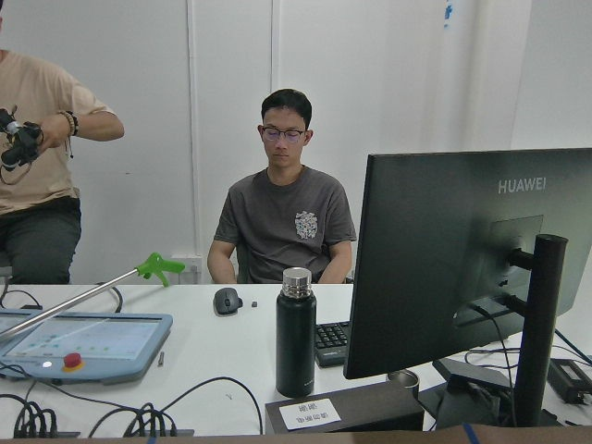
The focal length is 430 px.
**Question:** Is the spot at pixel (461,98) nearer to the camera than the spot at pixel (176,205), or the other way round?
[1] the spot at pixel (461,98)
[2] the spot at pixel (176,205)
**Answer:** [1]

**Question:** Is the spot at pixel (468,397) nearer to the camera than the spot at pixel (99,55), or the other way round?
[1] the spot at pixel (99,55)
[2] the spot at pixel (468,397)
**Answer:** [2]

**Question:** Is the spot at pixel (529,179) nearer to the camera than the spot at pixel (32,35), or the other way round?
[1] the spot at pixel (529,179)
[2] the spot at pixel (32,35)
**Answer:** [1]

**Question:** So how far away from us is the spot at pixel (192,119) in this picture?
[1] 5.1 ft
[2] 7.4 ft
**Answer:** [2]

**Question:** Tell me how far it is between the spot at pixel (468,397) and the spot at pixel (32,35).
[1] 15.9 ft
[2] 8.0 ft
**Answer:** [2]

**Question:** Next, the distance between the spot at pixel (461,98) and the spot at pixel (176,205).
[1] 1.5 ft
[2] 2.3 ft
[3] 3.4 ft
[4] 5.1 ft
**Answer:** [4]

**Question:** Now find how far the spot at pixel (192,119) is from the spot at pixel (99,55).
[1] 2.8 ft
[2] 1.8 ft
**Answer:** [2]

